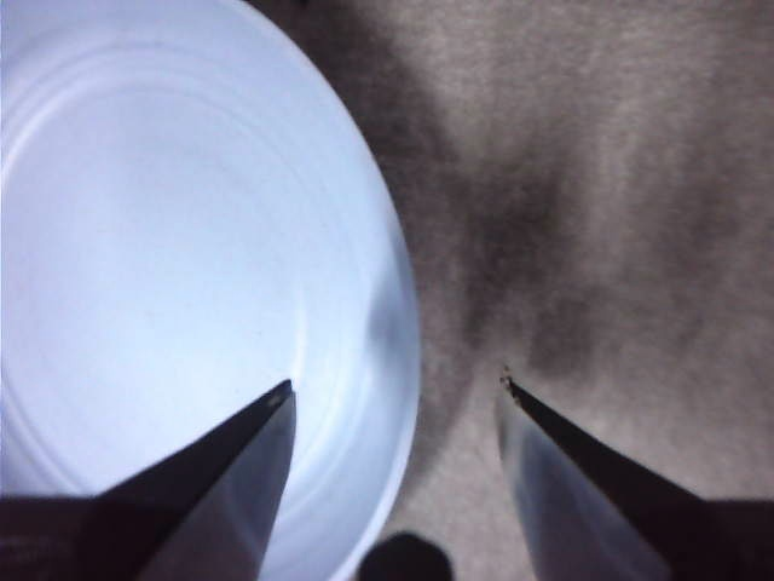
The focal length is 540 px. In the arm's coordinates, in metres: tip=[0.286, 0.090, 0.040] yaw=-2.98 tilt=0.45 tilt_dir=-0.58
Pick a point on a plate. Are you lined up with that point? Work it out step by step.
Plate: at (206, 248)
Going straight down, the gripper lands at: (420, 402)
Gap right in the picture ≈ -0.076 m
Gap up in the picture ≈ 0.038 m
Picture right, in the arm's axes = (cos(yaw), sin(yaw)) = (cos(-2.98), sin(-2.98)) = (-0.987, -0.161)
Picture up, in the arm's axes = (-sin(yaw), cos(yaw)) = (0.161, -0.987)
Move = gap right · picture right + gap up · picture up = -0.076 · (-0.987, -0.161) + 0.038 · (0.161, -0.987) = (0.081, -0.025) m
New position = tip + move = (0.286, 0.090) + (0.081, -0.025) = (0.367, 0.065) m
Length of the move = √(0.081² + (-0.025)²) = 0.085 m
Lined up (within 0.02 m)? 0.085 ≥ 0.02, so no
